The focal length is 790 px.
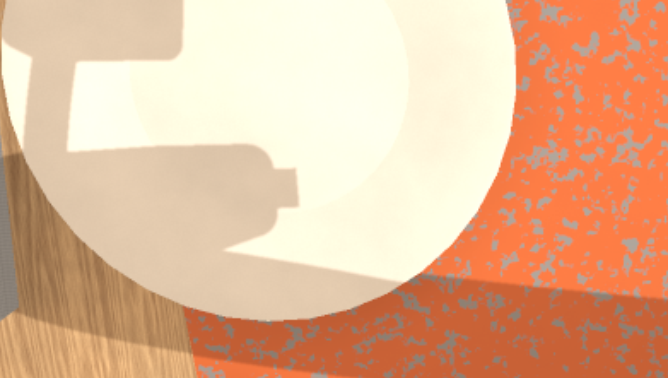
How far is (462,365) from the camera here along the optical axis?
38.2 centimetres

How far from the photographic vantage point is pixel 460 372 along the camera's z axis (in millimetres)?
383

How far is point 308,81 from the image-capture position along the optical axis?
0.356 m

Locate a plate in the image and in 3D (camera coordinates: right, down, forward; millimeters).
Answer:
(258, 62), at (-32, -55, 356)

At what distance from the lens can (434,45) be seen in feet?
1.121

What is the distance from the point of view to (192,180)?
1.216ft
